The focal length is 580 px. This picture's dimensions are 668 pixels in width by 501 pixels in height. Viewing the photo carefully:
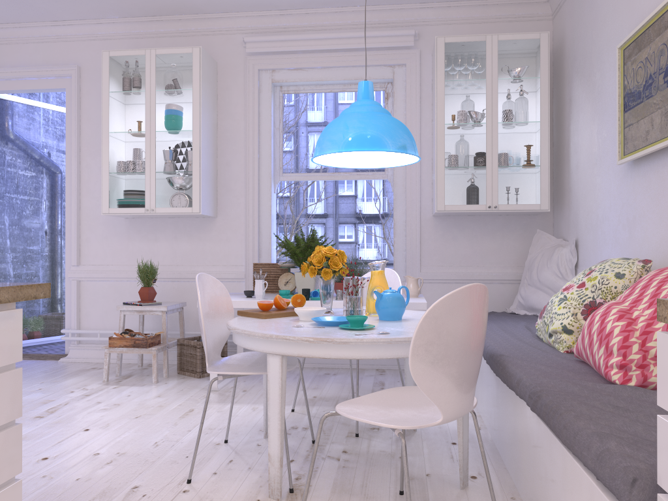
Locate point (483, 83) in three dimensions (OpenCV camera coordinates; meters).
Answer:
(1.10, -1.23, 4.25)

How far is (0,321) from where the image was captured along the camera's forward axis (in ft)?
5.02

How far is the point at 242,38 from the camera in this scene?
15.6ft

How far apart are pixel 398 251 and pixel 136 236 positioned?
224 cm

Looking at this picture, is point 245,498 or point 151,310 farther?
point 151,310

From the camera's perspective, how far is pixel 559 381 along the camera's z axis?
2.00 m

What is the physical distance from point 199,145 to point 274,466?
2.95 meters

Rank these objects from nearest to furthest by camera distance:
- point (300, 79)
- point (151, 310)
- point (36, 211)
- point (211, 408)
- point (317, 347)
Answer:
point (317, 347) < point (211, 408) < point (151, 310) < point (300, 79) < point (36, 211)

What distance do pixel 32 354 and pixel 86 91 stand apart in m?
2.35

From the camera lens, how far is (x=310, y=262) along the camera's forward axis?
2.90 m

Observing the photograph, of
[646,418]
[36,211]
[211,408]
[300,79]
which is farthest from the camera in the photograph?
[36,211]

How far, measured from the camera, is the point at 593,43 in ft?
11.9

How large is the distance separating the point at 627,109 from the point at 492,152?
1.37m

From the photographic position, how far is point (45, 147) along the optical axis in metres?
5.84

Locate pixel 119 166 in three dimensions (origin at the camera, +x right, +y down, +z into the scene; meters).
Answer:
(-1.70, -0.66, 4.57)

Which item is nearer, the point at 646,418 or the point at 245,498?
the point at 646,418

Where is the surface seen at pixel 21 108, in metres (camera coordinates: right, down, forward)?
(-3.04, -1.38, 5.63)

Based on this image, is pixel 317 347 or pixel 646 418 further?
pixel 317 347

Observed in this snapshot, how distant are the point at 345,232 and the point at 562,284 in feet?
14.4

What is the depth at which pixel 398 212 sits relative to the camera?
4.75m

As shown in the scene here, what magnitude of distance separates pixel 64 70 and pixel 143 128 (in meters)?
1.15

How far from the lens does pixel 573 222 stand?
4038 mm

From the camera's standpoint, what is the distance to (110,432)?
3002 millimetres
